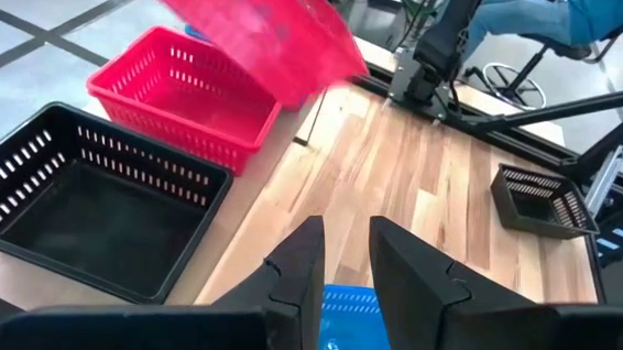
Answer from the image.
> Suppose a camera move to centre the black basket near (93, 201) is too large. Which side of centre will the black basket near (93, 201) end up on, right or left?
Right
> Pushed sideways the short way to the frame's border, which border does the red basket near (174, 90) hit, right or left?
Left
